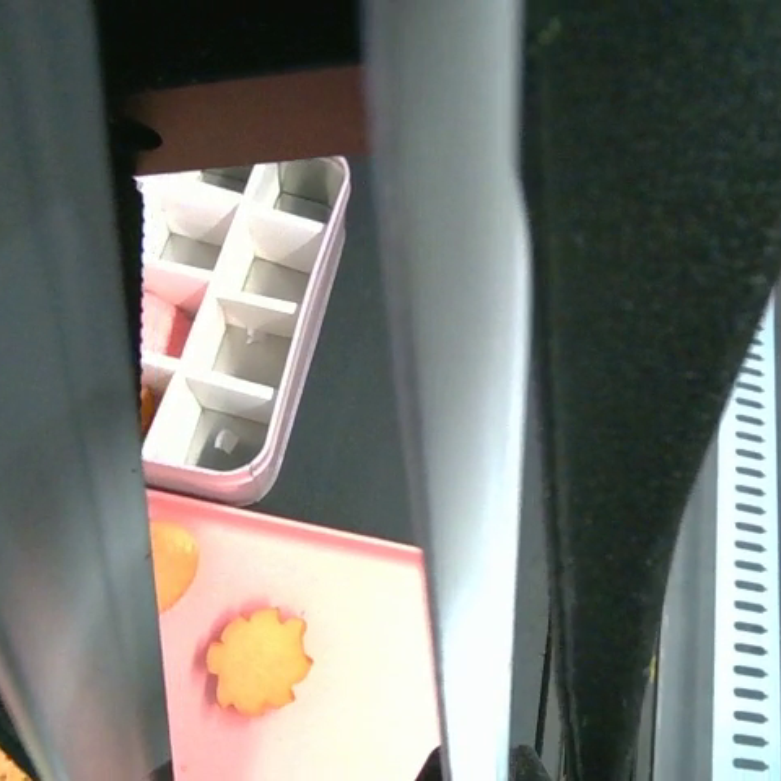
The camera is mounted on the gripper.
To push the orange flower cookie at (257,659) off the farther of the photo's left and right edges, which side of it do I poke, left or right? Left.
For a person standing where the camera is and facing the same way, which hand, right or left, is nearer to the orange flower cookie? Left.
